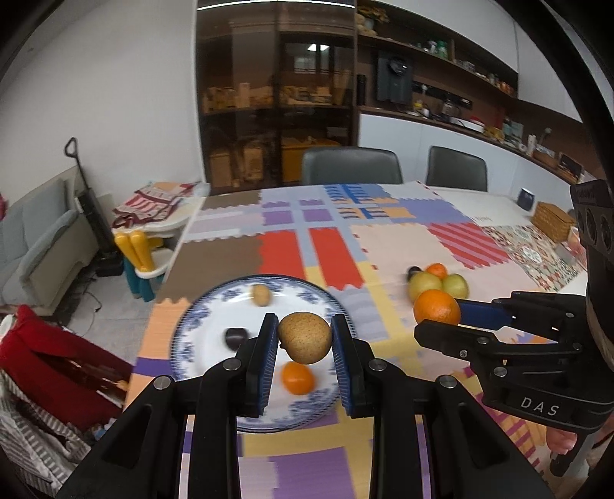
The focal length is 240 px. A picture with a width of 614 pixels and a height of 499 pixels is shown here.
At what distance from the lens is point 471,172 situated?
85.9 cm

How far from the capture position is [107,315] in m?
1.12

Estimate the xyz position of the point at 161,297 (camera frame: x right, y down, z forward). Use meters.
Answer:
(-0.221, 0.056, 0.315)

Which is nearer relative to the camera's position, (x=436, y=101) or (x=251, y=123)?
(x=251, y=123)

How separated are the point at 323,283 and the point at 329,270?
35 mm

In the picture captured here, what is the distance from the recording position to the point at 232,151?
1222 mm

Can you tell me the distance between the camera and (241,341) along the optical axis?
0.796 ft

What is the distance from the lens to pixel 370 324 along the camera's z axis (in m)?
0.29

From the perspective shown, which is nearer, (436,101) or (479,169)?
(479,169)

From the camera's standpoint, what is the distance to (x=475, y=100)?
129.0cm

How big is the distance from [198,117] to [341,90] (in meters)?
0.78

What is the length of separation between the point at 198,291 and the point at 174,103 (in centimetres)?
146.7

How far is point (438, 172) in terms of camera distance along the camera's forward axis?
880mm

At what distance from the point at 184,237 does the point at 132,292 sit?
1165mm

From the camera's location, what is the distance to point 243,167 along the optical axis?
1.29m

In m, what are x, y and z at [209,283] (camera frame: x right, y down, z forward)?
(-0.148, 0.035, 0.347)

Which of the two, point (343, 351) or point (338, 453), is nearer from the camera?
point (343, 351)
